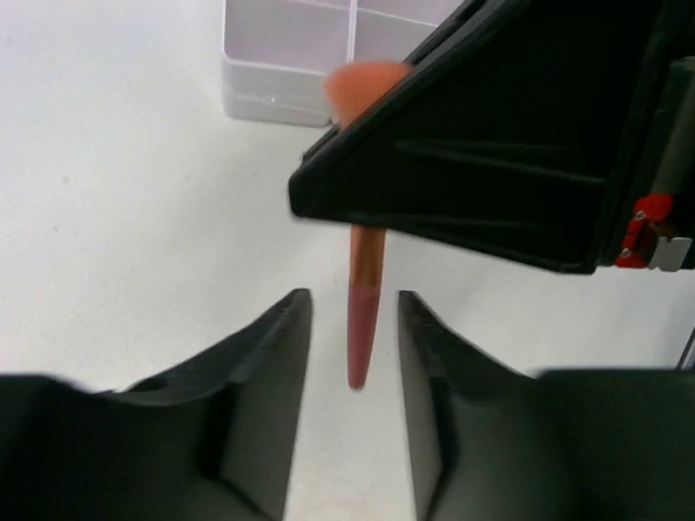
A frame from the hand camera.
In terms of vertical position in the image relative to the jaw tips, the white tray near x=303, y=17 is further up.
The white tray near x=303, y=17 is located 0.283 meters from the end effector's fingertips.
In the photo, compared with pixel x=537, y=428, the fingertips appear higher.
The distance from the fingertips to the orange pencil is 0.067 meters.
